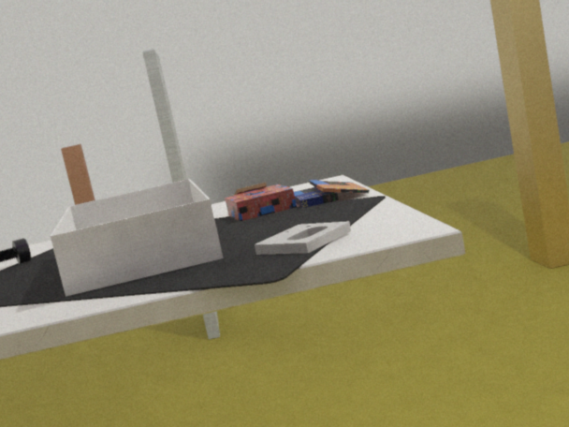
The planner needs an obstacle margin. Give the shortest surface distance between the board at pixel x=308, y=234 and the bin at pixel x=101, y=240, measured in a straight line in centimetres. 4.5cm
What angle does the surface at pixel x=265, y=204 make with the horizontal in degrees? 90°
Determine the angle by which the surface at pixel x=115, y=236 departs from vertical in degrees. 0°
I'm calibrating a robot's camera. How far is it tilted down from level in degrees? 9°
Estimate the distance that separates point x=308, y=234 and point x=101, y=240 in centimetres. 24.7cm
